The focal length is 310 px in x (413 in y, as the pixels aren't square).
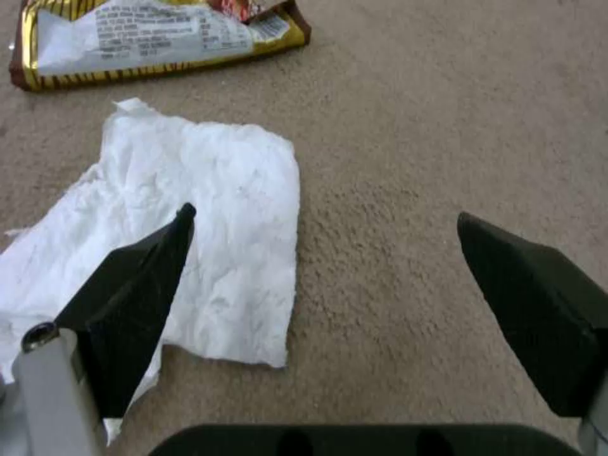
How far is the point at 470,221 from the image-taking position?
0.113 meters

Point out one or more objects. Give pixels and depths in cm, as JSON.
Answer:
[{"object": "tissue", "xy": [223, 228], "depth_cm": 16.0}, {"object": "wrapper", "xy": [158, 31], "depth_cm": 19.8}]

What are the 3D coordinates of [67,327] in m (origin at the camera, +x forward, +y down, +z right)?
(0.068, 0.016, -0.052)

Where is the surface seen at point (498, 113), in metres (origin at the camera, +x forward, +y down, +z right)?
(0.244, -0.068, 0.153)

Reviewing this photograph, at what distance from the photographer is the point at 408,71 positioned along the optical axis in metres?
0.251

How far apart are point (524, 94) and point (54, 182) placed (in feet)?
1.108

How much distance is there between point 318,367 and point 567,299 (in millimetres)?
100

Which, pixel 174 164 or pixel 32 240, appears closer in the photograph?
pixel 32 240

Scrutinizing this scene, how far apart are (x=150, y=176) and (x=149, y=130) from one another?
2.5 centimetres

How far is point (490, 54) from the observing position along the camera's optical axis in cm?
27.7

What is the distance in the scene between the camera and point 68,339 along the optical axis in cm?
6.5

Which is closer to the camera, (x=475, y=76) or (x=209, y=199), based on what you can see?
(x=209, y=199)

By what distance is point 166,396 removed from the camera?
0.132 m

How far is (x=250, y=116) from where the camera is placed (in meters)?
0.207

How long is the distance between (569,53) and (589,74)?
0.078 ft

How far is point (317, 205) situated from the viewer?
0.606ft

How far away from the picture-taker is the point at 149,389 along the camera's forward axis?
0.133 meters

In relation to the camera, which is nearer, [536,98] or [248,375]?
[248,375]
